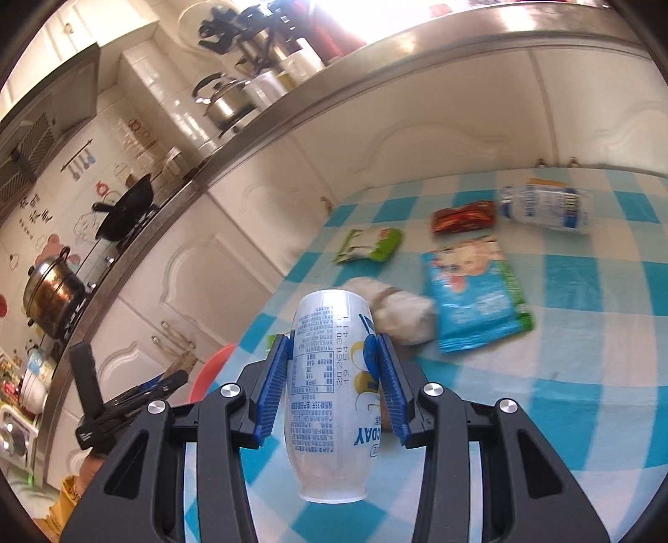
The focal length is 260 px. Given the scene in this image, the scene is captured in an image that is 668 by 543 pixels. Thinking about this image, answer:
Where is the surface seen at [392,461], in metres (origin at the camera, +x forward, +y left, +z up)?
(0.135, -0.037, -0.122)

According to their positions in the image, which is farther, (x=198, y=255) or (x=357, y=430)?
(x=198, y=255)

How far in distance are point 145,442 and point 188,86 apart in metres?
1.301

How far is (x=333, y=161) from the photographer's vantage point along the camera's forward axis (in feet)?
1.371

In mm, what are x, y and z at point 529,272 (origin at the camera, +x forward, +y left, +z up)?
(172, -162, 4)

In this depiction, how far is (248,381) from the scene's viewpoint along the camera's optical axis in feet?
0.272

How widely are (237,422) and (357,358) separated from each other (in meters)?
0.055

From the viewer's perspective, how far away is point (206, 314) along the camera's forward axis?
707 mm

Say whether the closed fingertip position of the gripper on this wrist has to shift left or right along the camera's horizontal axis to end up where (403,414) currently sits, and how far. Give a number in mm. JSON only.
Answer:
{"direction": "right", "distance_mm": 19}

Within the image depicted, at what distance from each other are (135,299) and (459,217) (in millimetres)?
748

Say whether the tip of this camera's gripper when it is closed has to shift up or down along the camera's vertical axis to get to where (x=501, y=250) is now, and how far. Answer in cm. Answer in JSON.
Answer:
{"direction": "up", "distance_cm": 6.1}

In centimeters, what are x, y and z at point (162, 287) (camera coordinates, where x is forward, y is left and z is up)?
(60.4, 48.6, -3.0)

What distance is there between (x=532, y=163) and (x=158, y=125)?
1335 mm

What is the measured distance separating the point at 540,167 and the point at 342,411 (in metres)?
0.362

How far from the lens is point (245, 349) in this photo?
0.301 m

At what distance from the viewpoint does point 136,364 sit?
53.3 cm

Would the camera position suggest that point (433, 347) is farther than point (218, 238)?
No

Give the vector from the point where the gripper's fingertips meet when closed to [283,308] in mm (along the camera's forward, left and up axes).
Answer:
(192, 67, -3)

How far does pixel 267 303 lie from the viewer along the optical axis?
34.8 cm

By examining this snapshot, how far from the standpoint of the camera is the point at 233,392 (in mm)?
73

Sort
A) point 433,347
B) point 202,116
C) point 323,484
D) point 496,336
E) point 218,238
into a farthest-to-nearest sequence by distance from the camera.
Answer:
1. point 202,116
2. point 218,238
3. point 433,347
4. point 496,336
5. point 323,484

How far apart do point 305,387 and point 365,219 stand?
303 millimetres

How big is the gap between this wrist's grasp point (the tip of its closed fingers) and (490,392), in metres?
0.107

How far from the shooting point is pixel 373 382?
0.334 feet

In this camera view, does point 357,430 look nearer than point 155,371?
Yes

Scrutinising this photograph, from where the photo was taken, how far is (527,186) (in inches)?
7.00

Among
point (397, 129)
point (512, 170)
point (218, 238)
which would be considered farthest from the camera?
point (218, 238)
